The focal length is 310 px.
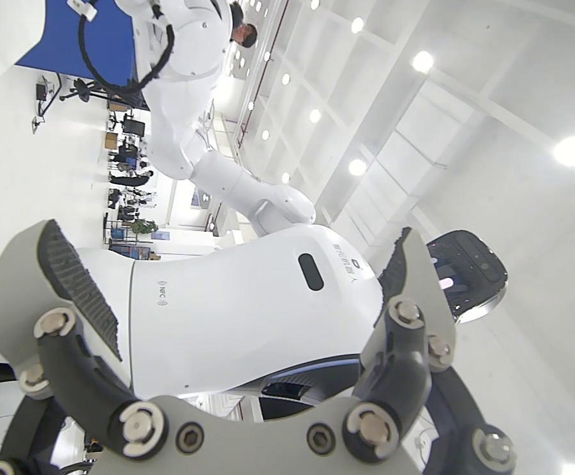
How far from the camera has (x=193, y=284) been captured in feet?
1.445

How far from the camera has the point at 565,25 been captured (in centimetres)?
351.7

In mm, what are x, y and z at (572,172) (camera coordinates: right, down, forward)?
(3231, -740, 3580)

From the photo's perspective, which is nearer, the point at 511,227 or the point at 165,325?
the point at 165,325

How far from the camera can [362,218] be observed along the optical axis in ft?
19.558

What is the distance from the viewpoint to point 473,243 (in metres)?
0.621

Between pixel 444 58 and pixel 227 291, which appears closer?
pixel 227 291

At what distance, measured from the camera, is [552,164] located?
3729 mm

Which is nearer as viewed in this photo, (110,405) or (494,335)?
(110,405)

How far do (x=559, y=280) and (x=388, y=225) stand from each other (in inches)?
95.54

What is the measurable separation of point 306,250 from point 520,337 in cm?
460.7

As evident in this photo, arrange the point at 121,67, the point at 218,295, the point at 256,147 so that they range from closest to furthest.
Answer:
the point at 218,295 → the point at 121,67 → the point at 256,147

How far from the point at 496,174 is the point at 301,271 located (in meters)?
4.750

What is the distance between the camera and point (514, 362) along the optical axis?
157.14 inches

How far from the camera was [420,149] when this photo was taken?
16.459ft

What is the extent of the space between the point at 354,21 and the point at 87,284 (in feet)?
24.378

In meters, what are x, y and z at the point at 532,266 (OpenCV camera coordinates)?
(2.956, 0.350, 3.888)

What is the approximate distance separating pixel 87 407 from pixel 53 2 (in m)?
1.303

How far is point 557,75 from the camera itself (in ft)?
11.889

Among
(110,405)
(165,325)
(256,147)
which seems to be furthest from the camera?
(256,147)

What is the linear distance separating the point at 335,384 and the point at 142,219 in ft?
25.764

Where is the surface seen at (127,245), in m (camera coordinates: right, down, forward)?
(-3.872, 0.205, 7.106)

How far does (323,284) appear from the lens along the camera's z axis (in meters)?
0.469
